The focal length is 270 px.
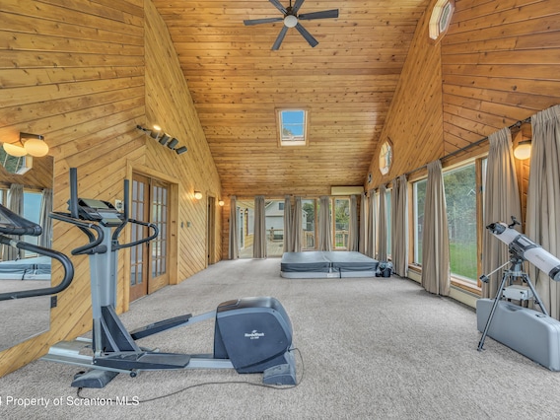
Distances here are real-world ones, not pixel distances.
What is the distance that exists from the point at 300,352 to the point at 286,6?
506cm

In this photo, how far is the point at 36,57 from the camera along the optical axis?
236 centimetres

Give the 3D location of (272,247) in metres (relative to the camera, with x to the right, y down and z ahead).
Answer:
(-0.28, 1.51, 10.61)

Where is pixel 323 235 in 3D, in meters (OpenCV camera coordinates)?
(1.45, 0.83, 8.79)

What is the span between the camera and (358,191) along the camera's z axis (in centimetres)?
860

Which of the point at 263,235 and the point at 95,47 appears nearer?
the point at 95,47

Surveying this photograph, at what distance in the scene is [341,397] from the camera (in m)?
1.79

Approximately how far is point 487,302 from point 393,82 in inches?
189

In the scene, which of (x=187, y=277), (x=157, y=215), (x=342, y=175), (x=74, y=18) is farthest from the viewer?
(x=342, y=175)

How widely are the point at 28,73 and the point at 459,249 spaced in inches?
220

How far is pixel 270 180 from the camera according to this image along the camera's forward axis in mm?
8550

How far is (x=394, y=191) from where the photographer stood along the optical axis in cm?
594

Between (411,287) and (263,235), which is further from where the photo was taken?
(263,235)

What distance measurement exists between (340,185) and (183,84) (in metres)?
5.37

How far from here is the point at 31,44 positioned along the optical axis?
2.31 m

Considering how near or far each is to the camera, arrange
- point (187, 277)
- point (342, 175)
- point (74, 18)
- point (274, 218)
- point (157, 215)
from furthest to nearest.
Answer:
point (274, 218)
point (342, 175)
point (187, 277)
point (157, 215)
point (74, 18)

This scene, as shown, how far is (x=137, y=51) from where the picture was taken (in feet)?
12.4

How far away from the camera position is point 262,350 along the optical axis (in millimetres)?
1972

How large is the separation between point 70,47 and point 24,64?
591 mm

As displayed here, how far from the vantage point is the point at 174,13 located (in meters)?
4.62

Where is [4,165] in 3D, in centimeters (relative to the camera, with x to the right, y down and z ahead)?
(-220, -36, 216)

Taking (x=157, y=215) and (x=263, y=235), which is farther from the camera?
(x=263, y=235)

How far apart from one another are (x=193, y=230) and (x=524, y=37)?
5.98 meters
